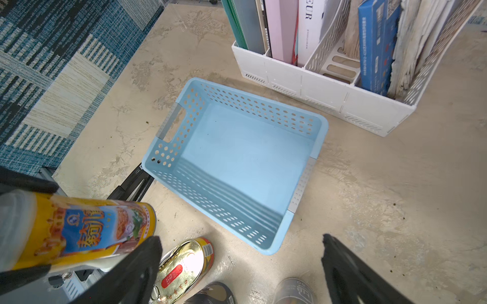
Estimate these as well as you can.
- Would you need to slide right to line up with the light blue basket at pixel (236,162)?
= No
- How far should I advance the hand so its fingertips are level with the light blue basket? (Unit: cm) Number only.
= 26.6
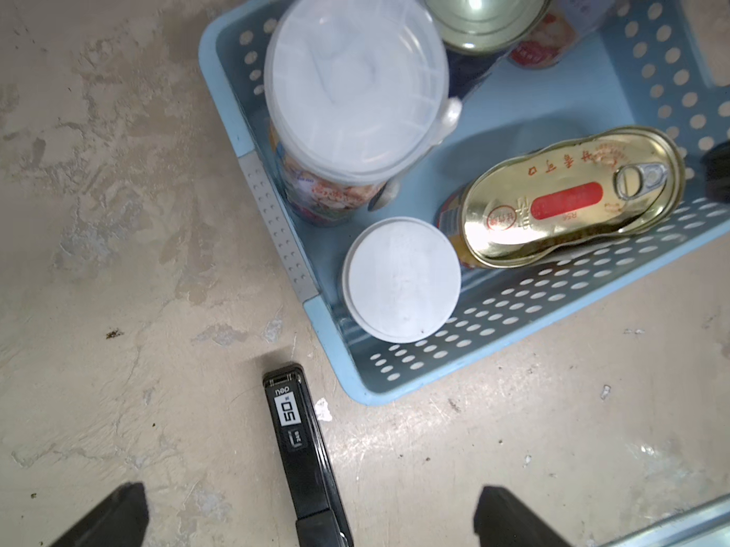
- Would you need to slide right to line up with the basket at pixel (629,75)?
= Yes
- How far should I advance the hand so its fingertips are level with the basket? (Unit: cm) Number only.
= 23.9
